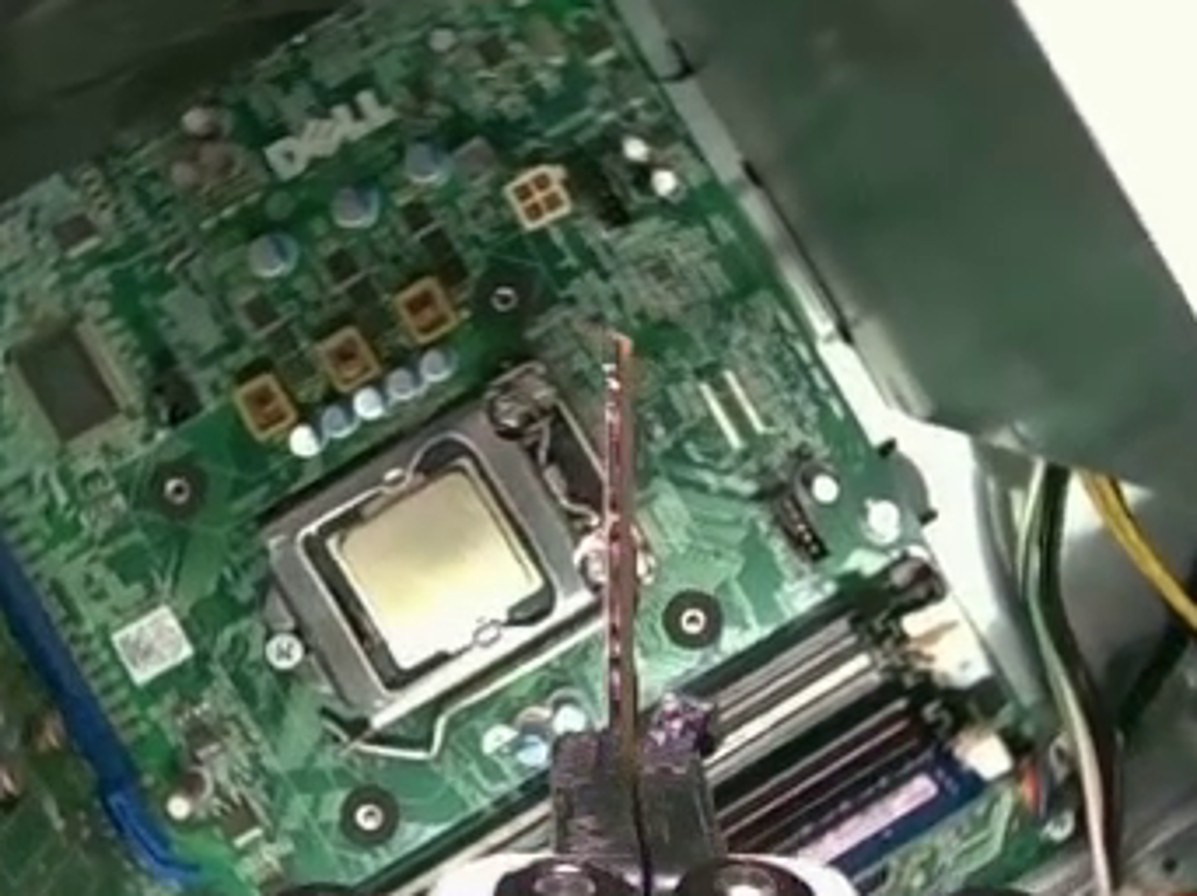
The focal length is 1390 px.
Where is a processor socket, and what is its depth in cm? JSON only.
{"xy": [425, 568], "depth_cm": 27.3}
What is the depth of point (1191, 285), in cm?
14.3
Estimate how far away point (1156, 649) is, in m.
0.30
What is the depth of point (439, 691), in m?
0.27
